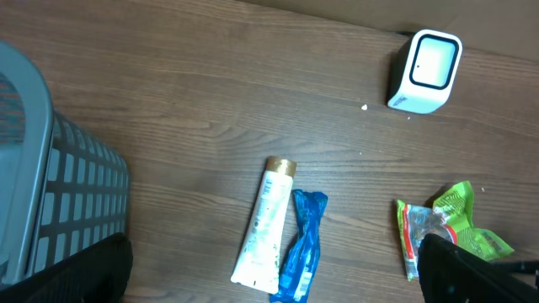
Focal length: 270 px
**Can you tell me the distance from the gripper's fingers to the grey slatted basket located at (64,184), in meters?**
0.239 m

